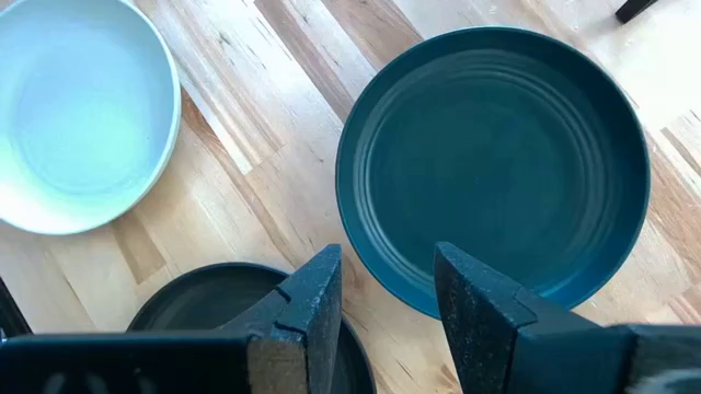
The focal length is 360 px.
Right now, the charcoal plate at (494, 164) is 171 millimetres from the gripper tips.
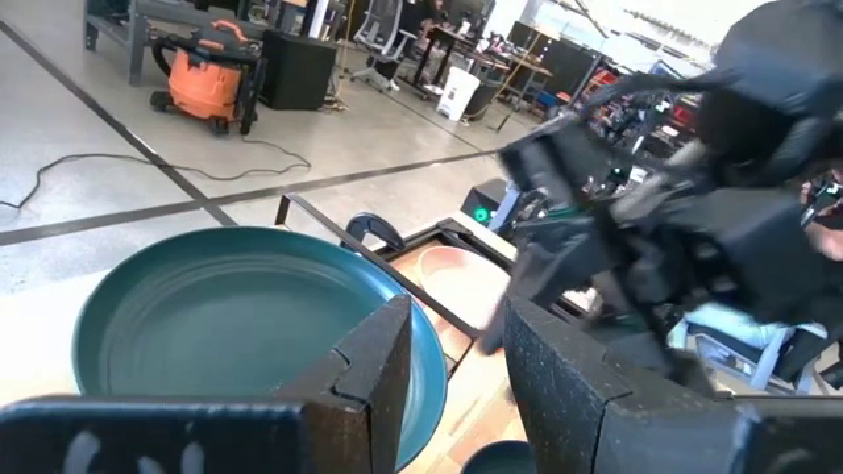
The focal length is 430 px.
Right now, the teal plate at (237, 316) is 206 millimetres from the gripper tips.
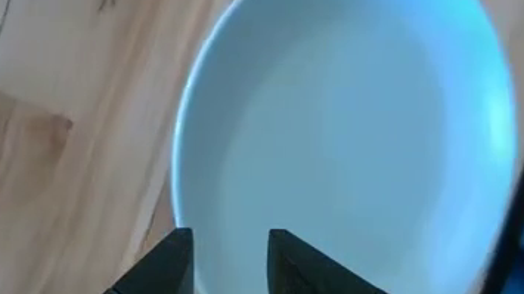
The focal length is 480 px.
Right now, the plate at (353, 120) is 153 millimetres from the gripper tips.
